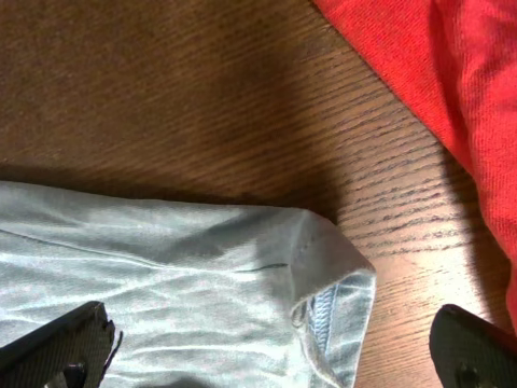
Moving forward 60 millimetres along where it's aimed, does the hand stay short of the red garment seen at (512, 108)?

no

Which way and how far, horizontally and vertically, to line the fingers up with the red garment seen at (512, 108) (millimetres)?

Needs 68 millimetres right and 52 millimetres up to point at the red garment seen at (512, 108).

